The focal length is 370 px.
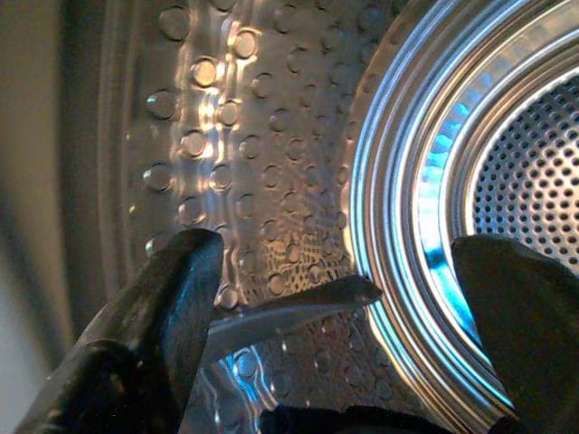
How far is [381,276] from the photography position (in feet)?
1.639

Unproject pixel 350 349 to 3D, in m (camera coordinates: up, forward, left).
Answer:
(-0.169, 0.454, -0.076)

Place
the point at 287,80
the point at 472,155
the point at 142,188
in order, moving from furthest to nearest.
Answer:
the point at 472,155, the point at 287,80, the point at 142,188

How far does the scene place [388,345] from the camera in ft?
1.593

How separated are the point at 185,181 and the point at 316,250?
21.2 cm

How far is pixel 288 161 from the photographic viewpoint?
423 millimetres

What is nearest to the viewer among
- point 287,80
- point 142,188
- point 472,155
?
point 142,188

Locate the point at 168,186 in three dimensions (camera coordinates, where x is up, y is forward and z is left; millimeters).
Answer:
(21, 297, 98)

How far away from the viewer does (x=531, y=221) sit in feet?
1.477

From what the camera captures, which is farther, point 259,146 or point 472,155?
point 472,155

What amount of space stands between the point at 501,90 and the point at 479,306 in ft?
1.427

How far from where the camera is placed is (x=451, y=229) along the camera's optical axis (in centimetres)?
48.7

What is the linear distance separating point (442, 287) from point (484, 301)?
433 millimetres

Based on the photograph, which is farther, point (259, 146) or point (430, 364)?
point (430, 364)

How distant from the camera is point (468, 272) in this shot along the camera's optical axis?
9.4 centimetres

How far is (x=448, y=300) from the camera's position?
1.560ft

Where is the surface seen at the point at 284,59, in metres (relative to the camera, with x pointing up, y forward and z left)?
(0.147, 0.349, 0.005)

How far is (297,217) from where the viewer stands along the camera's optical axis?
17.65 inches

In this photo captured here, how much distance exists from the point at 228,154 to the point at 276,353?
0.204 meters

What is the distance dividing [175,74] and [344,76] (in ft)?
0.698

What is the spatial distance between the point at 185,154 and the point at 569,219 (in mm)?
437

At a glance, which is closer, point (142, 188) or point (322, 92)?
point (142, 188)

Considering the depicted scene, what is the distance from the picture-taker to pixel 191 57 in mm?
275
